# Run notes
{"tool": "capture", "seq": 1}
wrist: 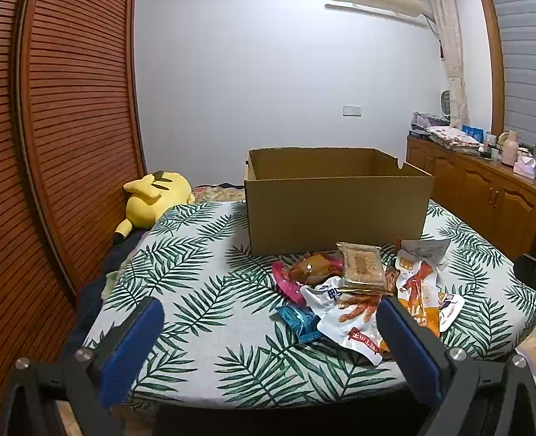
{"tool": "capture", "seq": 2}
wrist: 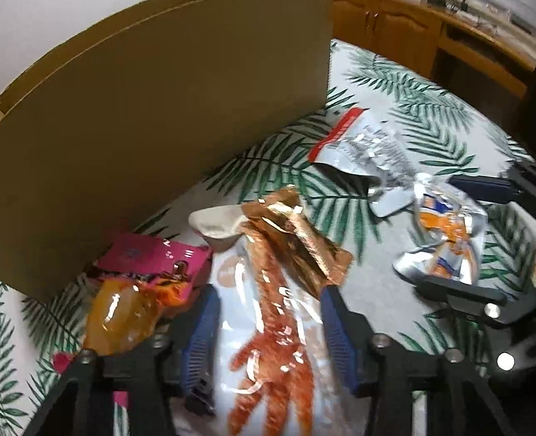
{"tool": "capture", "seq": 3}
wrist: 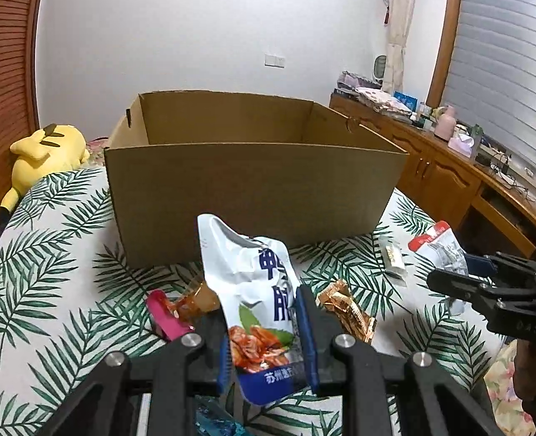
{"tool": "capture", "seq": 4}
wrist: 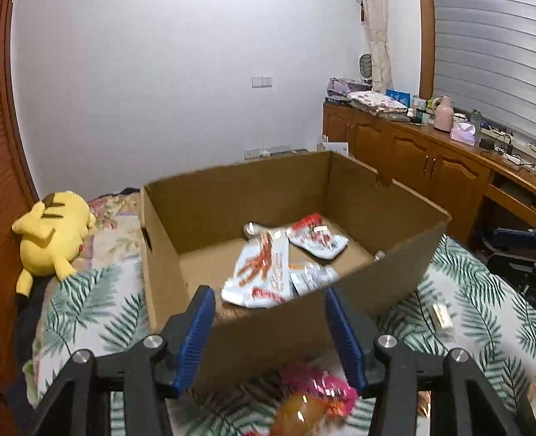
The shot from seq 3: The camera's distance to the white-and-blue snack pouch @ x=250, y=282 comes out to 10.6 cm.
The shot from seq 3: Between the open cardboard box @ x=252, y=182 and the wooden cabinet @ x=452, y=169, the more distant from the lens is the wooden cabinet.
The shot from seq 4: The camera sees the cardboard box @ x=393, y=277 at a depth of 22.4 cm.
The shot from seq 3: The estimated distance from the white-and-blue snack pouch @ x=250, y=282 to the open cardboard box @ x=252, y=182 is 11.8 cm.
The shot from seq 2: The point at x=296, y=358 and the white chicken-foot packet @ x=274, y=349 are 1.1 cm apart.
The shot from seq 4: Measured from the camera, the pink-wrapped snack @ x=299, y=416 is 15.7 cm away.
